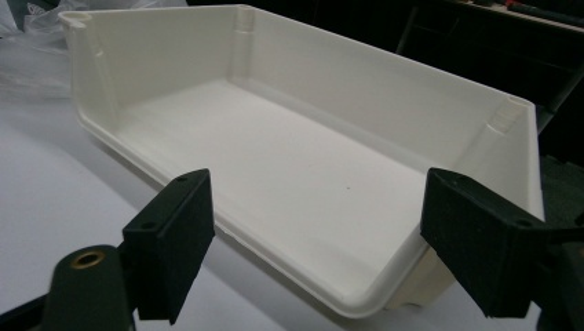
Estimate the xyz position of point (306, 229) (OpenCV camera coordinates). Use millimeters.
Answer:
(10, 42, 194)

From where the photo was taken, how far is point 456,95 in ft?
0.84

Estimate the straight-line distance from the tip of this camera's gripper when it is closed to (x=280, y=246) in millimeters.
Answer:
81

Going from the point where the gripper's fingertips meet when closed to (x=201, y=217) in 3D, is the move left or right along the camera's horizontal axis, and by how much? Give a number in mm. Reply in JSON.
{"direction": "left", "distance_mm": 35}

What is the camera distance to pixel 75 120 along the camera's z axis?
0.24m

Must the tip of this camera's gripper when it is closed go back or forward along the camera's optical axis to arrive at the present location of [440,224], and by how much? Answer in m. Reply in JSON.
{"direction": "back", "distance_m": 0.025}

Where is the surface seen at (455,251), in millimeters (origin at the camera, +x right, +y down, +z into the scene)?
(44, 23, 81)

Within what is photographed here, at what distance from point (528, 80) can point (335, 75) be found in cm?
174.3

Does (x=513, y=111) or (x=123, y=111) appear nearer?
(x=513, y=111)

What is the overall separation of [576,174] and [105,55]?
2575 millimetres

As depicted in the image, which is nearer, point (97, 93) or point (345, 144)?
point (97, 93)

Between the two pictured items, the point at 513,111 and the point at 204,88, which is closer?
the point at 513,111

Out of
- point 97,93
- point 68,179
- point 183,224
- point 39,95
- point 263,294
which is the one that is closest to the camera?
point 183,224

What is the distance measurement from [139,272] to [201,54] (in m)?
0.28

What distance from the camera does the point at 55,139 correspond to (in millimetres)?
221

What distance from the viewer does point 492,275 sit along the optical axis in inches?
2.68

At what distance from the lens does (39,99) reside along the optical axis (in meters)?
0.25

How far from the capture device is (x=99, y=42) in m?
0.22

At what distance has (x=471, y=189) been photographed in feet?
0.26

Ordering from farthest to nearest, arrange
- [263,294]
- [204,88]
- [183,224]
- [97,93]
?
[204,88] → [97,93] → [263,294] → [183,224]

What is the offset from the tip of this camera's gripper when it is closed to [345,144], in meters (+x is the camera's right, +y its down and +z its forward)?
(0.043, -0.027, 0.177)

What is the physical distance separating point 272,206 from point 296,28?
0.660 feet

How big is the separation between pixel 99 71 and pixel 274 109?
16.0 cm

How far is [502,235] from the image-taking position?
0.07 meters

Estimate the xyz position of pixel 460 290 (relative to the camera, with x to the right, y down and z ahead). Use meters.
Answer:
(0.101, 0.074, 0.177)

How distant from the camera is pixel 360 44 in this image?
0.28m

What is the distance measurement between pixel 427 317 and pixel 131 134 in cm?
24.3
